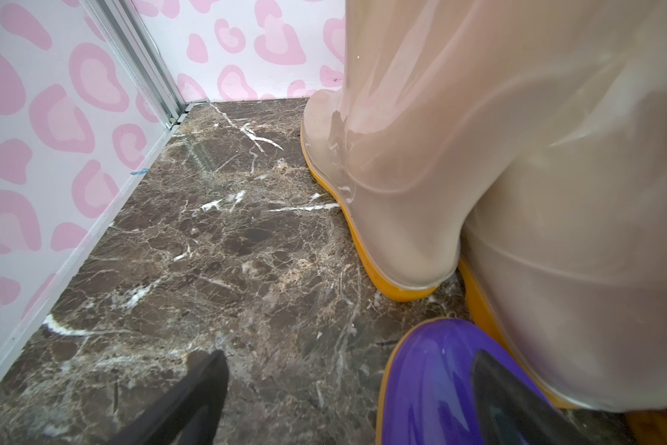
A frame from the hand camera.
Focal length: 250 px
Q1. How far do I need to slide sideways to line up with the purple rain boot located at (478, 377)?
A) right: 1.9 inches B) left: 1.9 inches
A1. A)

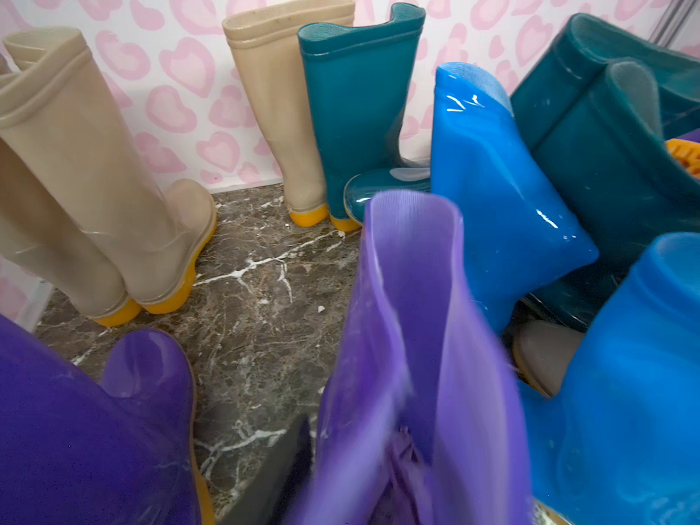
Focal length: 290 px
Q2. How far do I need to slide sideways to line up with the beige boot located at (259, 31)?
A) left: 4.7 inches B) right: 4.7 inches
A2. A)

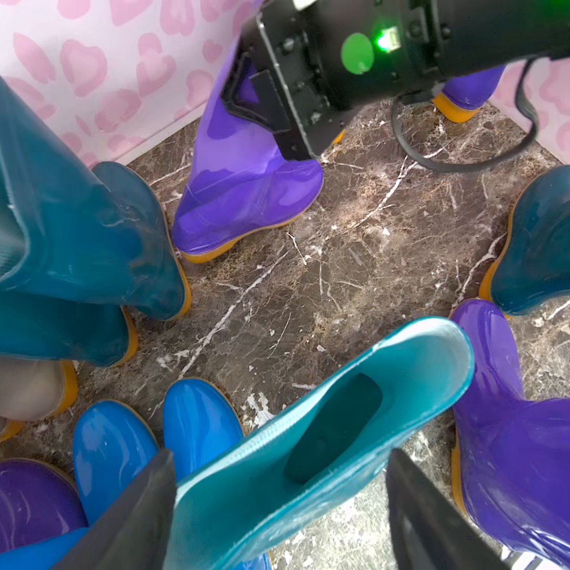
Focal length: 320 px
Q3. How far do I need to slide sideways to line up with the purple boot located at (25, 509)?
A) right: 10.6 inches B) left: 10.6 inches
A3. B)

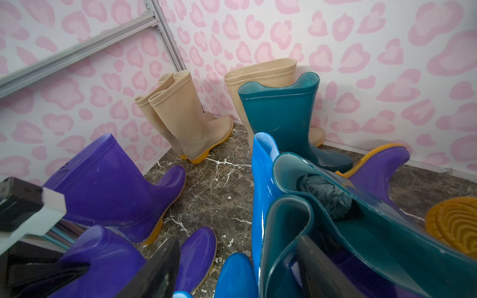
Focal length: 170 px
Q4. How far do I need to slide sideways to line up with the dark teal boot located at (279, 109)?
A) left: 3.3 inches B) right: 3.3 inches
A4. B)

